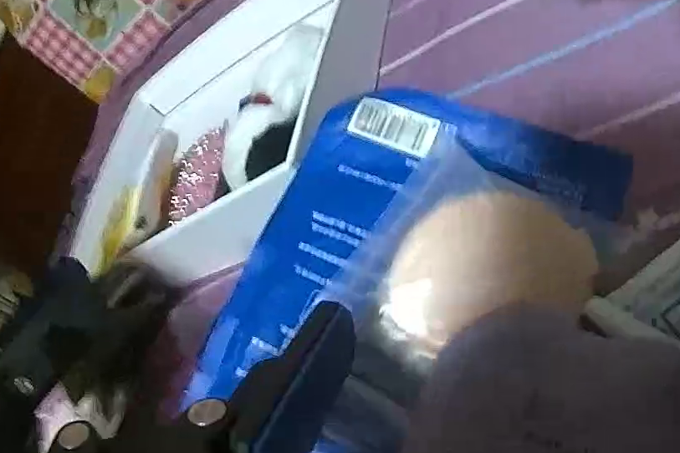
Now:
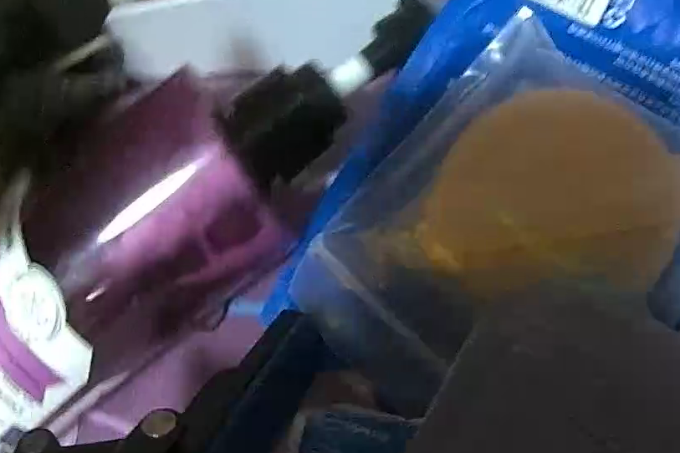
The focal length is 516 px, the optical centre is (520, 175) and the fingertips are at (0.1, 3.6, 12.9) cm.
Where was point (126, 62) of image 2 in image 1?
[162, 279]
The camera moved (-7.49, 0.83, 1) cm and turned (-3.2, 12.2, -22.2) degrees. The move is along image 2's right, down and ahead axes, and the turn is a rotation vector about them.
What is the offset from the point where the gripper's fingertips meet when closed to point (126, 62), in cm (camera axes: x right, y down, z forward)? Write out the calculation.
Same point in image 1: (162, 279)
Lens distortion: too large to triangulate
Depth ≈ 16.8 cm
Right of the camera ≈ -16.7 cm
Down from the camera ≈ -4.8 cm
From the fingertips = (right, down, depth) - fingertips = (-16.7, -4.8, 16.8) - (0.1, 3.6, 12.9) = (-16.8, -8.4, 3.9) cm
Between the fingers? no
